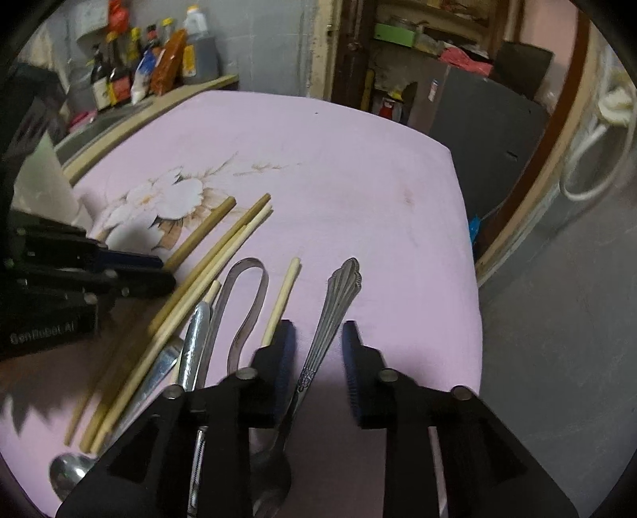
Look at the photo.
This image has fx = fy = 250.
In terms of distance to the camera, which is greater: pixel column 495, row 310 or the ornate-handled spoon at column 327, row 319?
pixel column 495, row 310
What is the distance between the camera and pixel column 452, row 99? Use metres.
0.639 metres
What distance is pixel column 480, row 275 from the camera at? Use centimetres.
80.8 centimetres
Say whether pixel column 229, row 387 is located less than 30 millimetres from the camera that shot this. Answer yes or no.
no
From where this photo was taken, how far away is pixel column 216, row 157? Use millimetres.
219 millimetres
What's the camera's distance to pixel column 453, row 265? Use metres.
0.159 metres
